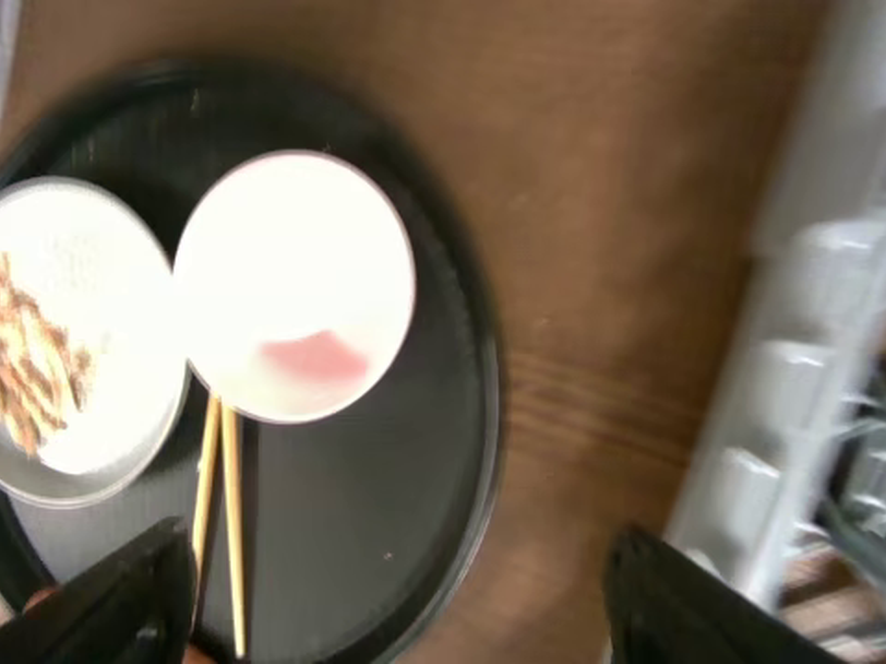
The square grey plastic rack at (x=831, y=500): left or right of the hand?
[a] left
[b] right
[b] right

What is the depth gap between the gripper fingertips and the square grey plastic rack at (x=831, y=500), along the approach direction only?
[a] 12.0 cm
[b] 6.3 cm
[a] 12.0 cm

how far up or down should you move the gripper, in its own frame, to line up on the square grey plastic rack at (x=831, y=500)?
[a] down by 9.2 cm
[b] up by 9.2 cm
[a] down by 9.2 cm

